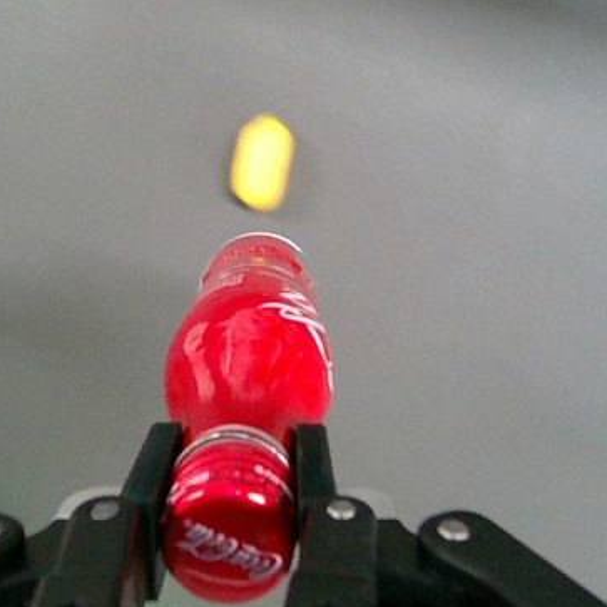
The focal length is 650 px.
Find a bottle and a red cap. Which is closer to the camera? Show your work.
Bottle: pixel (249, 368), depth: about 16.2 cm
Red cap: pixel (231, 507), depth: about 11.7 cm
Depths: 11.7 < 16.2
Answer: red cap
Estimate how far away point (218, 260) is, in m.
0.27
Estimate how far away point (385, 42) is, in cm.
63.5
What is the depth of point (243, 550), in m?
0.12
